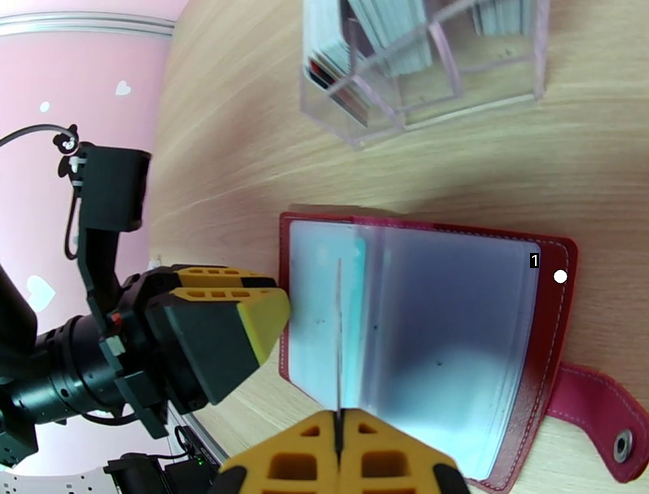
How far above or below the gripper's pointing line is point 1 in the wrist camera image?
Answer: Up by 1.5 inches.
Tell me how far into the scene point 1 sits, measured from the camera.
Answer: 3.5 inches.
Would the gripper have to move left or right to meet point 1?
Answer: Right.
